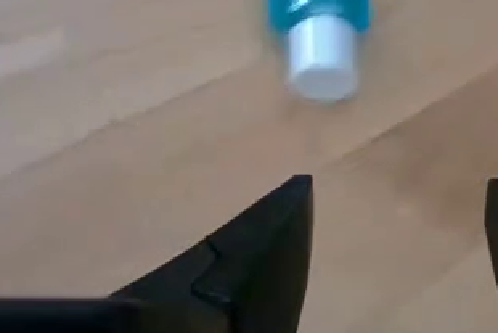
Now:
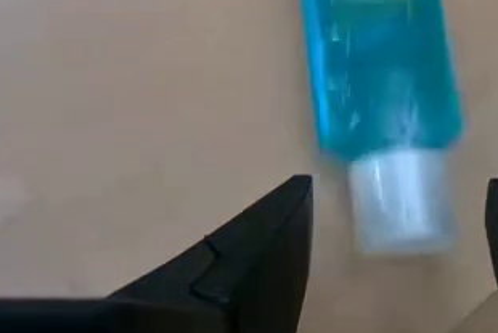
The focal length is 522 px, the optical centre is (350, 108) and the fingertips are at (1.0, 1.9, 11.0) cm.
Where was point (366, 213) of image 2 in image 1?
[295, 60]
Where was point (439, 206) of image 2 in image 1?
[349, 55]
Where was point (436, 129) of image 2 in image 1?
[350, 10]
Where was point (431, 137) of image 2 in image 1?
[345, 13]
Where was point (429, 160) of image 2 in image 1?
[342, 25]
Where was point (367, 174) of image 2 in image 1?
[296, 35]
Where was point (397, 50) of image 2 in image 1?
out of view
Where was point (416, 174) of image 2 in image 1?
[330, 32]
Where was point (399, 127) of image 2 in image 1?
[322, 6]
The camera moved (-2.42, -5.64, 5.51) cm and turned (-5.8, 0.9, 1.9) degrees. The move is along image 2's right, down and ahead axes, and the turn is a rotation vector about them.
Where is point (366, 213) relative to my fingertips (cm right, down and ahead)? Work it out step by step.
In image 1: (295, 60)
Lens distortion: small
Corrected for the turn = (295, 60) rotated by (5.8, -0.9, -1.9) degrees = (283, 8)
Shift in y = 8 - 213 = -205 px
Pixels from centre = 8 - 108 = -100 px
Depth = (focal length × move down - pixels from centre × move ahead) / shift = (522 × (-5.64) - (-100) × 5.51) / (-205) = (-2944.08 - (-551)) / (-205) = -2393.08 / (-205) = 11.7 cm
Right of the camera = (x - centre x) × depth / focal length = (366 - 350) × 11.7 / 522 = 0.4 cm
Down from the camera = (y - centre y) × depth / focal length = (213 - 108) × 11.7 / 522 = 2.4 cm
From the fingertips = (right, down, depth) - fingertips = (0.4, 2.4, 11.7) - (1.0, 1.9, 11.0) = (-0.6, 0.5, 0.7) cm
Between the fingers? maybe
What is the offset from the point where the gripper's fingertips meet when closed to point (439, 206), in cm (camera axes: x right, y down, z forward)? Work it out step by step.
In image 1: (349, 55)
Lens distortion: small
Corrected for the turn = (349, 55) rotated by (5.8, -0.9, -1.9) degrees = (338, 1)
Shift in y = 1 - 206 = -205 px
Pixels from centre = 1 - 108 = -107 px
Depth = (focal length × move down - pixels from centre × move ahead) / shift = (522 × (-5.64) - (-107) × 5.51) / (-205) = (-2944.08 - (-589.57)) / (-205) = -2354.51 / (-205) = 11.5 cm
Right of the camera = (x - centre x) × depth / focal length = (439 - 350) × 11.5 / 522 = 2.0 cm
Down from the camera = (y - centre y) × depth / focal length = (206 - 108) × 11.5 / 522 = 2.2 cm
From the fingertips = (right, down, depth) - fingertips = (2.0, 2.2, 11.5) - (1.0, 1.9, 11.0) = (1.0, 0.3, 0.5) cm
Between the fingers? yes
